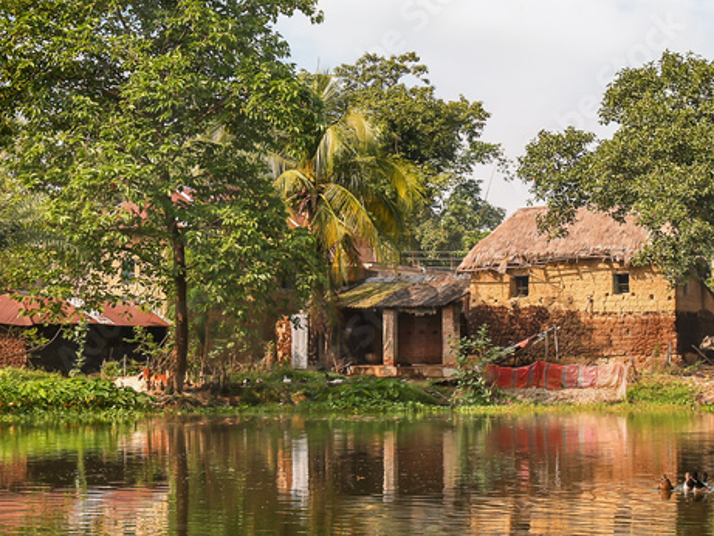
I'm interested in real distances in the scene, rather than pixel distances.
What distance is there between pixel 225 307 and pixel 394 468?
13943 millimetres

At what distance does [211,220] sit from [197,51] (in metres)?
4.49

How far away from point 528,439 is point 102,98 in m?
15.9

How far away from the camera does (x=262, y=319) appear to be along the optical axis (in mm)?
41501

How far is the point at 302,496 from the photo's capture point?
60.4ft

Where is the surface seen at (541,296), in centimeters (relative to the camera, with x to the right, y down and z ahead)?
(694, 107, 4732)

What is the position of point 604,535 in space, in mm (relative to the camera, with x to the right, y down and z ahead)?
(2897, 3134, 14529)

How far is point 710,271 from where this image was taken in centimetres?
4200

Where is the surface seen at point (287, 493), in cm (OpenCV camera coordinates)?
(-102, 333, 1877)

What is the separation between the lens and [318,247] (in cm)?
3985

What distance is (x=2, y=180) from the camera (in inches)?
1276

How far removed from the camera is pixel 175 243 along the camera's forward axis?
3514 cm

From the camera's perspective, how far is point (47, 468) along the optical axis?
72.8 ft

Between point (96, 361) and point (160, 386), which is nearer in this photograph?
point (160, 386)

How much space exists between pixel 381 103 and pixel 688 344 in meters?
17.6

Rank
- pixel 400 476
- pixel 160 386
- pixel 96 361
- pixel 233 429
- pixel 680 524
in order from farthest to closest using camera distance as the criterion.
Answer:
pixel 96 361 → pixel 160 386 → pixel 233 429 → pixel 400 476 → pixel 680 524

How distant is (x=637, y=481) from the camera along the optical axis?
20076 mm

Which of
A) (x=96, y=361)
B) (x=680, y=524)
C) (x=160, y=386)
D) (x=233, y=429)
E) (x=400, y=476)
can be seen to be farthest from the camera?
(x=96, y=361)

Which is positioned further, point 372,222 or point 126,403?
point 372,222

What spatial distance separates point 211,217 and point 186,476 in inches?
562

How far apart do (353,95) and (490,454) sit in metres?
32.8

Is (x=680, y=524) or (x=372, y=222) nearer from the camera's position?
(x=680, y=524)

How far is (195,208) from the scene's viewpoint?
34.3m
